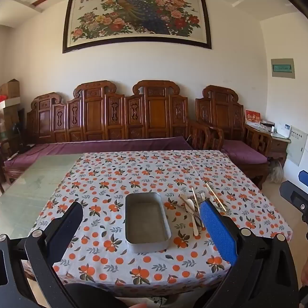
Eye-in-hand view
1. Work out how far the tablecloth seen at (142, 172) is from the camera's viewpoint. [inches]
28.9 in.
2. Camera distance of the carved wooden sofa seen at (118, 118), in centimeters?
154.3 cm.
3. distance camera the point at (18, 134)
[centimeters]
121.6 cm.
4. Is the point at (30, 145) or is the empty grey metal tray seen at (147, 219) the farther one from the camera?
The point at (30, 145).
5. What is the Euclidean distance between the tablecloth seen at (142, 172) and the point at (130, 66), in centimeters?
130.9 cm.
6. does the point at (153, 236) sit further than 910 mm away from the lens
No.
